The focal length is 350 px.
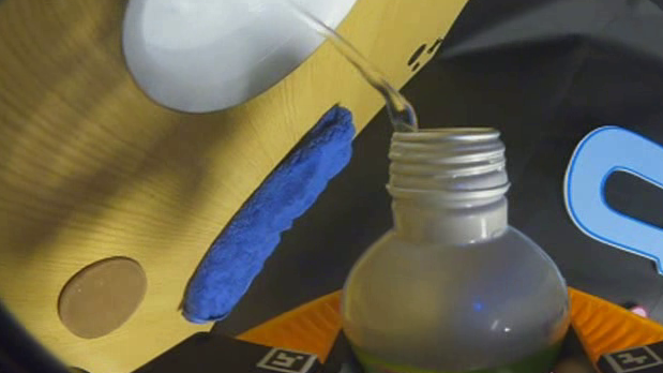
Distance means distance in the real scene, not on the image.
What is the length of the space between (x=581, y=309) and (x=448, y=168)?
0.244ft

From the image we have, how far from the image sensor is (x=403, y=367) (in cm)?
7.9

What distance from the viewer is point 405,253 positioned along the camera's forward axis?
0.281 feet

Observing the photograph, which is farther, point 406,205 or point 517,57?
point 517,57

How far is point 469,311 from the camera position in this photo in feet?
0.233

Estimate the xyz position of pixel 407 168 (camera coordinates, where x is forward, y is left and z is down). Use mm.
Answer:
(83, -19, -5)

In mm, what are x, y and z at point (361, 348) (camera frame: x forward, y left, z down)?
(90, -5, 54)

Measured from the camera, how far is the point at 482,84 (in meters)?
0.533

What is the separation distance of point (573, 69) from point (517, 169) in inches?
8.93

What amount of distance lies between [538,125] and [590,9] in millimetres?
272

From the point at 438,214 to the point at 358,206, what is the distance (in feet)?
1.518

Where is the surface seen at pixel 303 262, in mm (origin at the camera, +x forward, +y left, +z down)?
(547, 52, 138)

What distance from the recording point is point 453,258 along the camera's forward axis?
0.255ft

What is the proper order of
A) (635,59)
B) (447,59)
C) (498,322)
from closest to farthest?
(498,322) → (635,59) → (447,59)

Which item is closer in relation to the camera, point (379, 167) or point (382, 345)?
point (382, 345)

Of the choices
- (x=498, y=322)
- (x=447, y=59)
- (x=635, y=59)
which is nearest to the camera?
(x=498, y=322)

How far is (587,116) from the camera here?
1.401ft

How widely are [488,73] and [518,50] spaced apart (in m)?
0.074

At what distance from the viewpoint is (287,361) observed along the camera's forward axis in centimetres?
8.1

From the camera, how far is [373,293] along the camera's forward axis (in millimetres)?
87

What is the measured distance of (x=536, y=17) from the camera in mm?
447

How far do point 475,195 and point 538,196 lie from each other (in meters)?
0.501

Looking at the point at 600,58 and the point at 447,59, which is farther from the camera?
the point at 447,59
